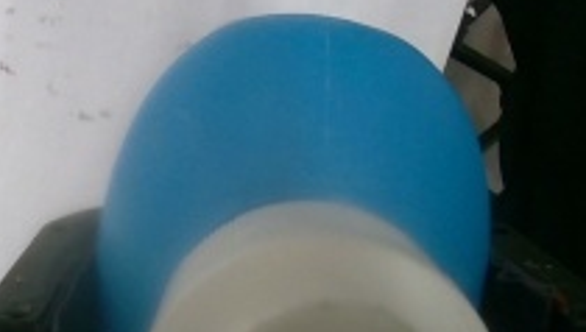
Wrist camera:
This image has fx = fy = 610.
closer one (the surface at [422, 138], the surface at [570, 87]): The surface at [422, 138].
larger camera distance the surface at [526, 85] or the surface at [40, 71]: The surface at [526, 85].
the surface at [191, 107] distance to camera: 3 inches.
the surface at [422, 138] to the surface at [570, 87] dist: 14 inches.
